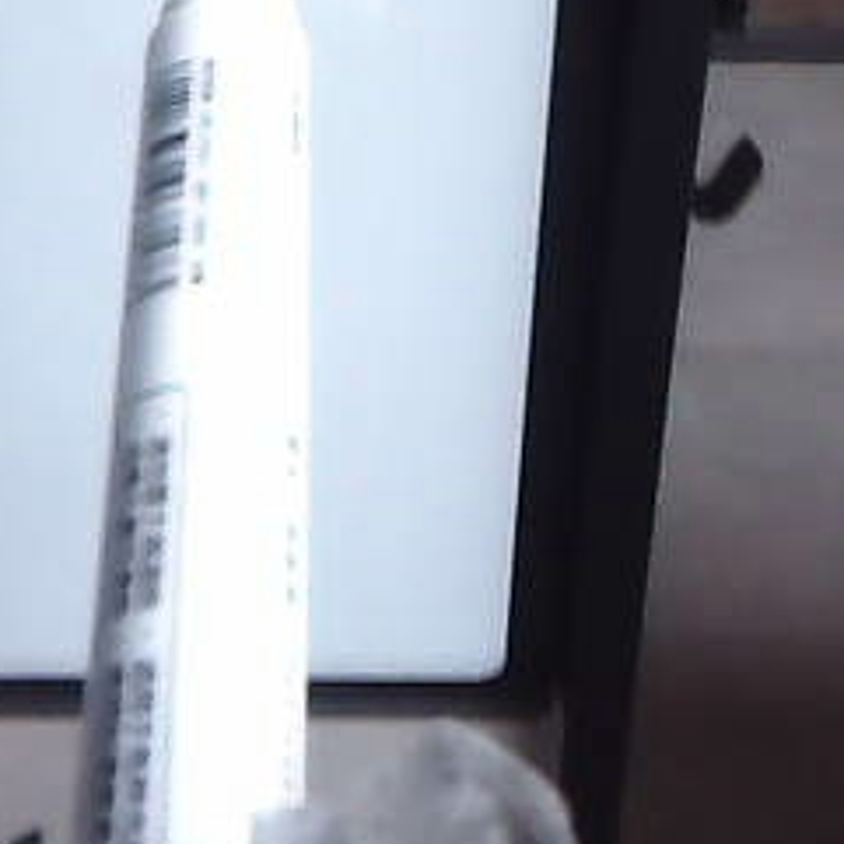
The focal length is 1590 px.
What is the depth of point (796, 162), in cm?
268.3
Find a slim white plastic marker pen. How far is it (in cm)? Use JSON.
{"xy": [197, 583], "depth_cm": 10.1}
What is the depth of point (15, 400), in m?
0.45
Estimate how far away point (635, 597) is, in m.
0.47
